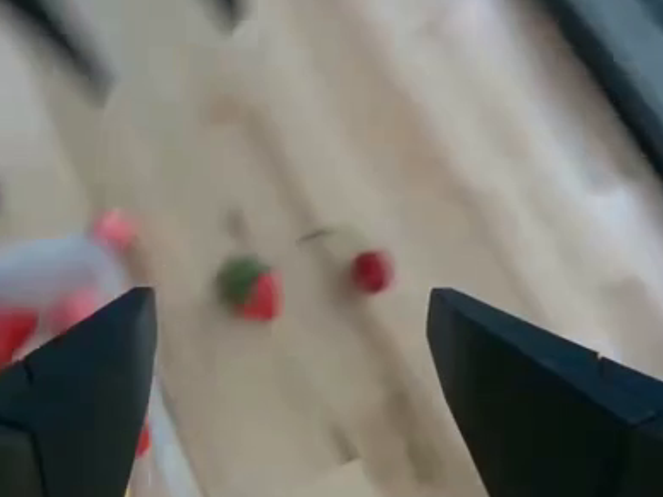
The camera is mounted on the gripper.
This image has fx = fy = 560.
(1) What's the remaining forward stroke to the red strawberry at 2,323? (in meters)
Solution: 0.158 m.
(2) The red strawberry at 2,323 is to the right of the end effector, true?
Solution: No.
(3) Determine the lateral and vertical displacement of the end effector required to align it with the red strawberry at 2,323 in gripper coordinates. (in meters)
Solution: Left 0.144 m / down 0.099 m.
